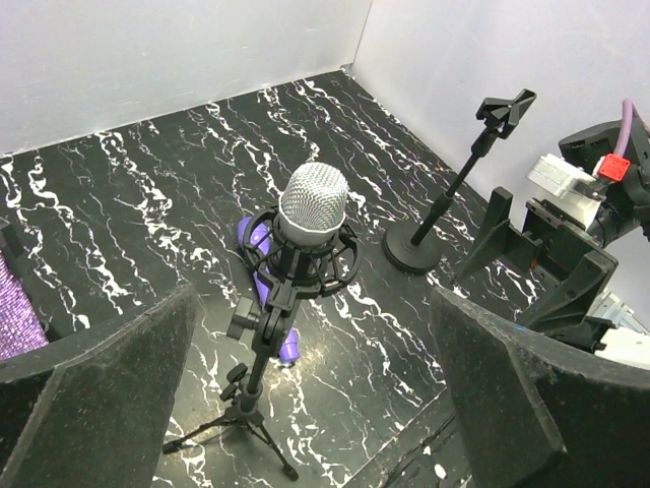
Q1. Does the silver-grey microphone located at [315, 197] surpass 0.9 inches in width? (yes/no)
A1. yes

Q2. Estimate the distance between the camera and the silver-grey microphone located at [315, 197]. Measure in inches. Roughly is fine. Number only.
A2. 10

Q3. Please compare the round-based stand located at [416, 259] and the plain purple microphone located at [289, 355] and say which is nearer to the camera.
A3. plain purple microphone

